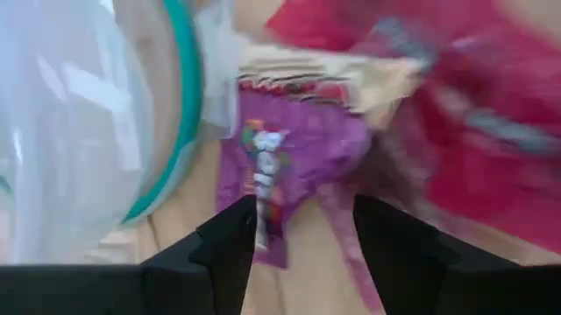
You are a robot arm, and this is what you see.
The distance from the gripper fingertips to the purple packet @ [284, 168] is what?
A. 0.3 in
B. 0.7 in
B
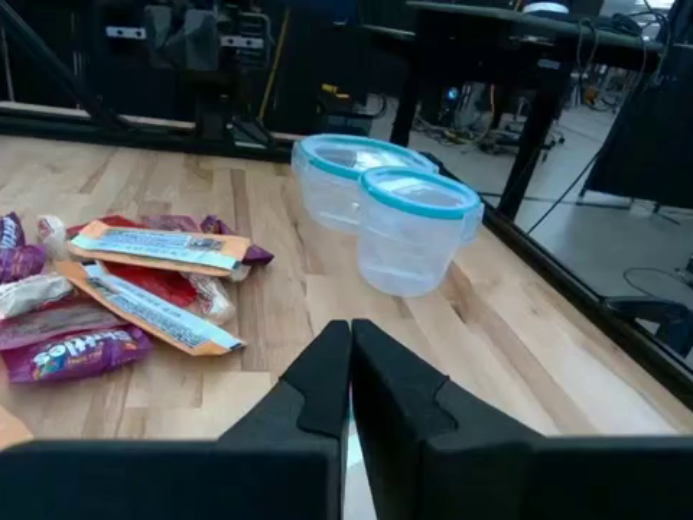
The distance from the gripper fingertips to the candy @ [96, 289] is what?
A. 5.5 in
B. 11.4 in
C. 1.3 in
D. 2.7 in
B
